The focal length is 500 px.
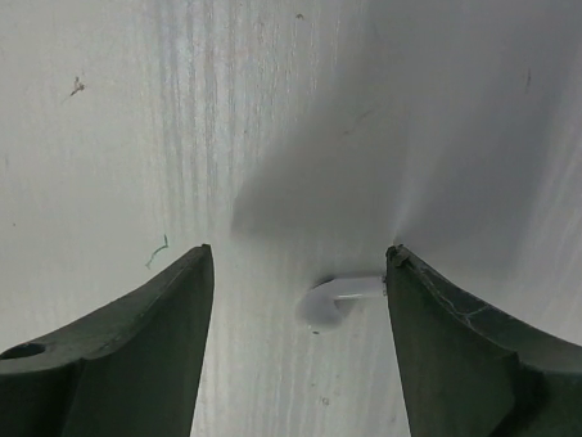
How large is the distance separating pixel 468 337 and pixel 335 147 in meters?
0.073

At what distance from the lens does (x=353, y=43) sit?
0.412ft

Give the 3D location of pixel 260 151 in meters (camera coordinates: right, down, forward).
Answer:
(-0.009, -0.020, 0.146)

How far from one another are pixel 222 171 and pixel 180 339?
0.193 ft

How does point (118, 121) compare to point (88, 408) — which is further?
point (118, 121)

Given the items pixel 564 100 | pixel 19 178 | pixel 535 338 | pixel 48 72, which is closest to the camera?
pixel 535 338

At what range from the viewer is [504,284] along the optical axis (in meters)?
0.150

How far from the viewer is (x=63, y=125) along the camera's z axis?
0.516 ft

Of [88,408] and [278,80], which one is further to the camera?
[278,80]

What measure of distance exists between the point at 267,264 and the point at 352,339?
0.040m

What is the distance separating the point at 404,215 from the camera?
146mm

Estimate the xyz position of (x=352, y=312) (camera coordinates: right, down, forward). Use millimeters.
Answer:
(21, 31, 168)

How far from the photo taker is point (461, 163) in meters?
0.134

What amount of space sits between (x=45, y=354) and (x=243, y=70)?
3.51 inches

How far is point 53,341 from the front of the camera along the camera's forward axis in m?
0.082

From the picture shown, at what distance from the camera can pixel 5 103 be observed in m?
0.158

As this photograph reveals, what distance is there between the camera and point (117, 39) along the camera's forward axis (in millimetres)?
139

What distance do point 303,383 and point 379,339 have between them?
1.47 inches

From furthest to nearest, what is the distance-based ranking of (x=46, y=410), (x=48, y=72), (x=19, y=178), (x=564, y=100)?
1. (x=19, y=178)
2. (x=48, y=72)
3. (x=564, y=100)
4. (x=46, y=410)

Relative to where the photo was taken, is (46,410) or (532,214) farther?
(532,214)

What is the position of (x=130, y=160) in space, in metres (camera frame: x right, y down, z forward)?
(-0.050, -0.018, 0.158)

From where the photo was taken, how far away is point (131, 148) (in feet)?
0.511
